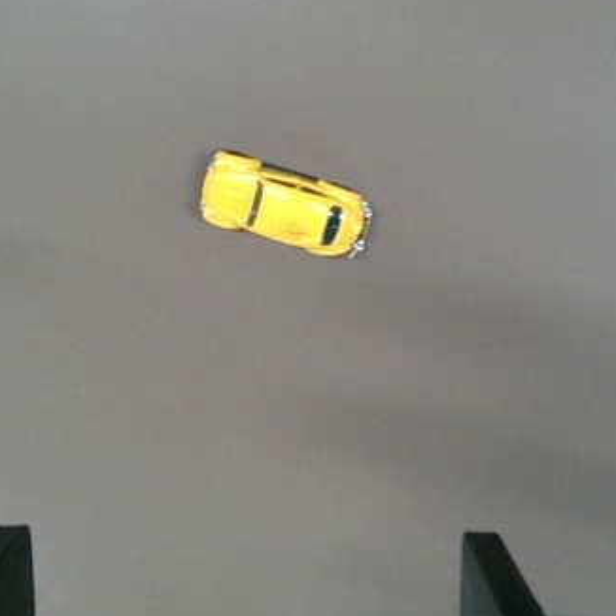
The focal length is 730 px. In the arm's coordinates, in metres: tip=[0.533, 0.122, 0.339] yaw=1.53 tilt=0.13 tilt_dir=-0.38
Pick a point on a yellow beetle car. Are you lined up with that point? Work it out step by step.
Yellow beetle car: pixel (307, 212)
Going straight down, the gripper lands at: (302, 248)
Offset right in the picture ~ 0.005 m
Offset up in the picture ~ 0.030 m
Picture right, in the arm's axes = (cos(yaw), sin(yaw)) = (cos(1.53), sin(1.53)) = (0.041, 0.999)
Picture up, in the arm's axes = (-sin(yaw), cos(yaw)) = (-0.999, 0.041)
Move = offset right * picture right + offset up * picture up = 0.005 * (0.041, 0.999) + 0.030 * (-0.999, 0.041) = (-0.030, 0.006) m
Goal = tip + move = (0.533, 0.122) + (-0.030, 0.006) = (0.503, 0.128) m
Distance to move = sqrt((-0.030)**2 + 0.006**2) = 0.031 m
Lined up (within 0.02 m)? 0.031 >= 0.02, so no
